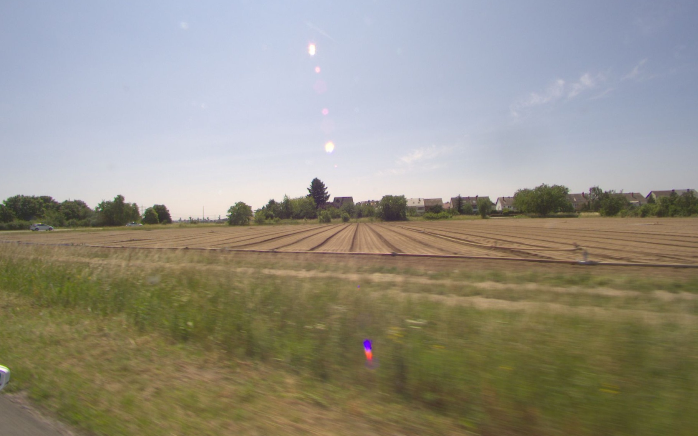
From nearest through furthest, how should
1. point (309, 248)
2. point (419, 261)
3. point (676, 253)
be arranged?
point (419, 261) → point (676, 253) → point (309, 248)

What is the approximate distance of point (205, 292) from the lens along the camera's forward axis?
5734mm

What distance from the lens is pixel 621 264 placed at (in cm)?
1153

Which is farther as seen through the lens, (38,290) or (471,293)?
(38,290)

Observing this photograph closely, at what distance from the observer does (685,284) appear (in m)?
7.27

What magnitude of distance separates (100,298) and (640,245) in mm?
22078

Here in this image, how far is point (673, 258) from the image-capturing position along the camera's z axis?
1330cm

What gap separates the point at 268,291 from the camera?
625 centimetres

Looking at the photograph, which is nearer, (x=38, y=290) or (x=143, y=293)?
(x=143, y=293)

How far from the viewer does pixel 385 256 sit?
562 inches

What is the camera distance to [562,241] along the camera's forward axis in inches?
832

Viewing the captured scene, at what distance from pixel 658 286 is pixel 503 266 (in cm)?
364

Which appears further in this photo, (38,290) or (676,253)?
(676,253)

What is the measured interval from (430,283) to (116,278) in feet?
21.7

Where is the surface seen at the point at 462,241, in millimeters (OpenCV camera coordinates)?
(7117, 1426, 23717)

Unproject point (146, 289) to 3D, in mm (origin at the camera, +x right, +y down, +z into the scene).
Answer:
(-3467, 1188, 6396)

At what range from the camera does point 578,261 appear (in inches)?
471

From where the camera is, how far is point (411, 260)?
1292 cm

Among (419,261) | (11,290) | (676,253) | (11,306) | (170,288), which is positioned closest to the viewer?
(170,288)

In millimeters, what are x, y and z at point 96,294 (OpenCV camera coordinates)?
(-4629, 1347, 6835)

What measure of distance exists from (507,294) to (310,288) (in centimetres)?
357

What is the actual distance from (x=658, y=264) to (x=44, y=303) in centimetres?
1592

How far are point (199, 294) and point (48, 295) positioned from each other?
149 inches
